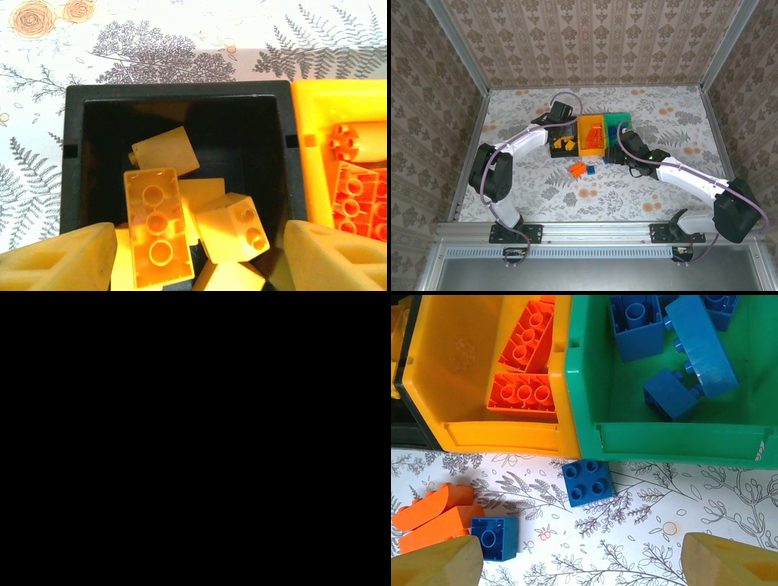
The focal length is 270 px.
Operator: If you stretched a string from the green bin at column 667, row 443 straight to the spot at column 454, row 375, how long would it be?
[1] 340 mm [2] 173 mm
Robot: 2
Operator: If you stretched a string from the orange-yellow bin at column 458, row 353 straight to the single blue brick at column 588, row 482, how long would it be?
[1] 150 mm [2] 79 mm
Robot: 1
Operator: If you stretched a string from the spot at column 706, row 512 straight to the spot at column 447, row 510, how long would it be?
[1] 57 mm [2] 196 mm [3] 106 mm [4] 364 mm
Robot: 2
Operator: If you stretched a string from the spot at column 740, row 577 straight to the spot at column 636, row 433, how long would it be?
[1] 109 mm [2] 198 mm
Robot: 1
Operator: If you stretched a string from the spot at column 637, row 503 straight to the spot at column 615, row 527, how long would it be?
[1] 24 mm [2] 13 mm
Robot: 1
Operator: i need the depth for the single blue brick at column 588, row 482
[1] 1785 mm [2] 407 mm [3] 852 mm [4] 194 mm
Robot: 4
